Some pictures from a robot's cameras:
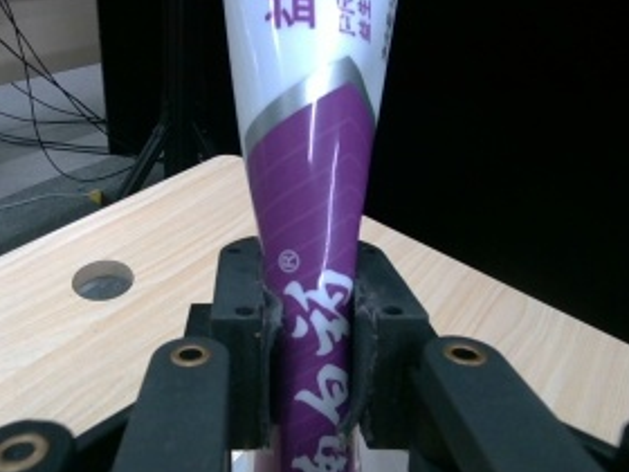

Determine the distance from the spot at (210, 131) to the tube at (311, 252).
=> 53.4 inches
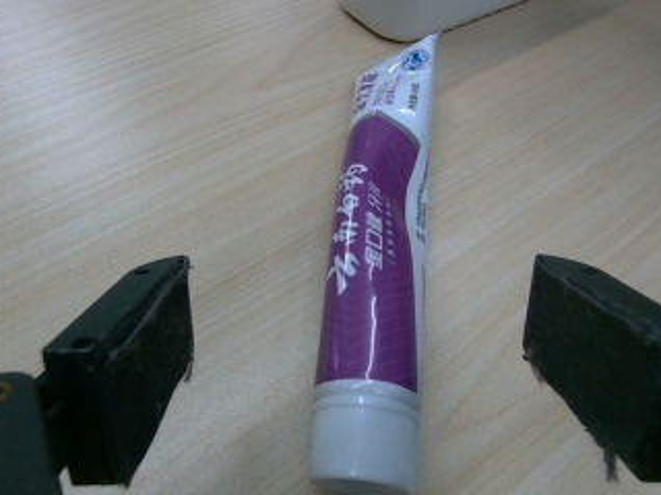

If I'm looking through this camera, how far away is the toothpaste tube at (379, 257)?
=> 5.4 inches
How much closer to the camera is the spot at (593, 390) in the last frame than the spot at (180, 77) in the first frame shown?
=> 44.6 inches
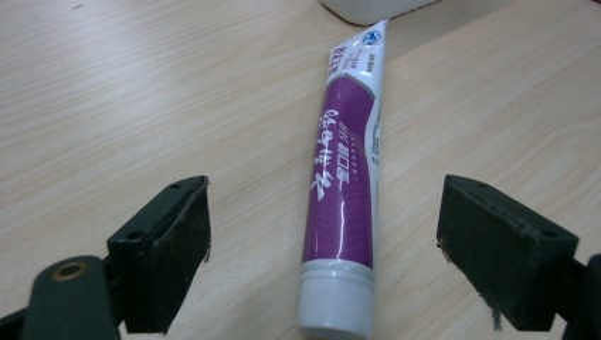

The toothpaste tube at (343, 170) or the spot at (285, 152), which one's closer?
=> The toothpaste tube at (343, 170)
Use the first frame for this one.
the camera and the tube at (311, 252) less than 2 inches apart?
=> No
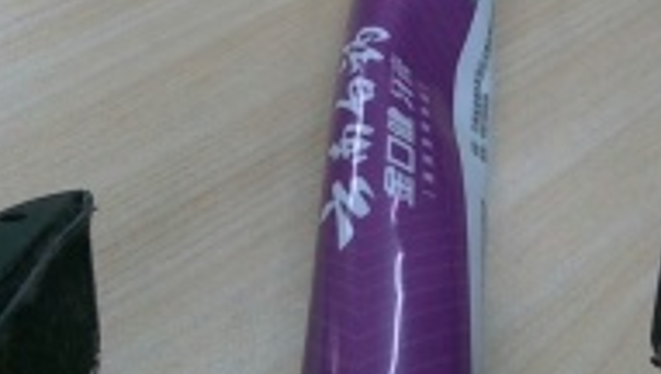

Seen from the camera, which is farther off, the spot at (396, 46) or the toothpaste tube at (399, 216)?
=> The spot at (396, 46)
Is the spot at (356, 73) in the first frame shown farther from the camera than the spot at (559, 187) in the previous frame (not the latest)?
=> No
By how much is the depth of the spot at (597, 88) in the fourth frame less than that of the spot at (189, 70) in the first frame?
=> 40.7 inches
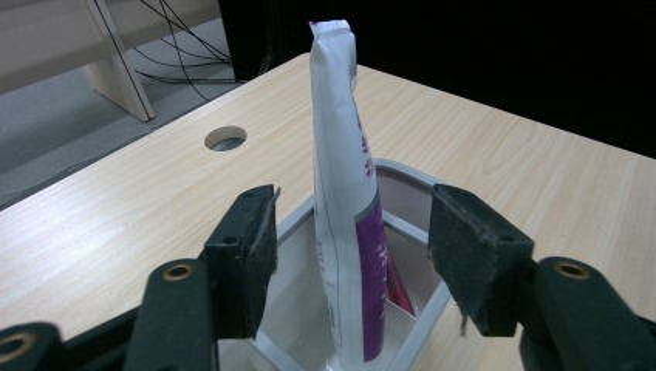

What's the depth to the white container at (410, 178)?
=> 7.1 inches
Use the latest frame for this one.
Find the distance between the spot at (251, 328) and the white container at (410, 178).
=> 5.0 inches
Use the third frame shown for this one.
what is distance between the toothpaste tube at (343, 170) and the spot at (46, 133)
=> 6.8 inches
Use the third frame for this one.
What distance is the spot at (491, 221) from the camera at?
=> 2.9 inches
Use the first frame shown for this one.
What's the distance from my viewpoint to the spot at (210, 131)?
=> 53.9 inches
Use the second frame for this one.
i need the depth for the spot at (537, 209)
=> 7.4 inches
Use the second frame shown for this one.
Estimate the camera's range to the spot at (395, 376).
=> 4.6 inches
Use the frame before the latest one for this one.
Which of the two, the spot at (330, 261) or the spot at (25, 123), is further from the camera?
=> The spot at (25, 123)
